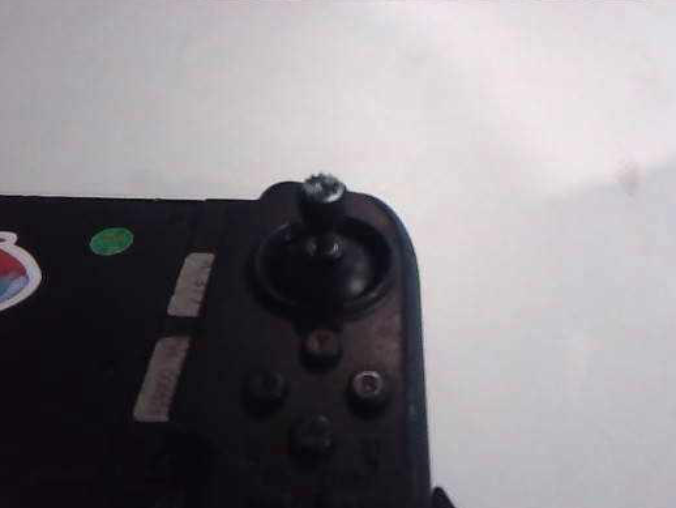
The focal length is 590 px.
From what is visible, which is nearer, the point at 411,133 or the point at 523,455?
the point at 523,455

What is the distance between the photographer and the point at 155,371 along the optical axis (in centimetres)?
12.2

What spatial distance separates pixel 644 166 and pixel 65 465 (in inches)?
7.60

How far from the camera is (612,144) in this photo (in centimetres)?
21.0

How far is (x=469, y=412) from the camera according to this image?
14.9cm

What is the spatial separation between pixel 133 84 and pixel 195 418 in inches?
6.69

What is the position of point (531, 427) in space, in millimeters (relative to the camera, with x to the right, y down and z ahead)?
(48, 43, 146)

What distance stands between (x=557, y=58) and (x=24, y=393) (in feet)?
0.729

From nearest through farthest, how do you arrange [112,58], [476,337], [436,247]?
1. [476,337]
2. [436,247]
3. [112,58]

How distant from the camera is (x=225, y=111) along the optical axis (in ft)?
0.736

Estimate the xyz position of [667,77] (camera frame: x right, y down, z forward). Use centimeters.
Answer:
(13.0, -7.0, 23.2)

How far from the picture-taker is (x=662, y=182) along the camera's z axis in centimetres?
19.7

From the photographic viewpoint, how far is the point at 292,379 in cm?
10.7

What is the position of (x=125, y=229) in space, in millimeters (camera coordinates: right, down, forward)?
(-54, -6, 153)

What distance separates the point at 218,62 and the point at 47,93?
6.5 cm

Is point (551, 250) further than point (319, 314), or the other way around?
point (551, 250)

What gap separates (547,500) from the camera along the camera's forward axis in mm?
135

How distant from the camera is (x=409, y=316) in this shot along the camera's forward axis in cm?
11.7

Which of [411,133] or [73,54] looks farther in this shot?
[73,54]

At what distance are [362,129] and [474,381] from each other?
0.343 ft

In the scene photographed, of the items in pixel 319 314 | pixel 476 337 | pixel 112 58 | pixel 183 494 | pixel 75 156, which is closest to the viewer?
pixel 183 494

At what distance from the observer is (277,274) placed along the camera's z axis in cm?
12.3

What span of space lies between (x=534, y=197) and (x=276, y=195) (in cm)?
9.6
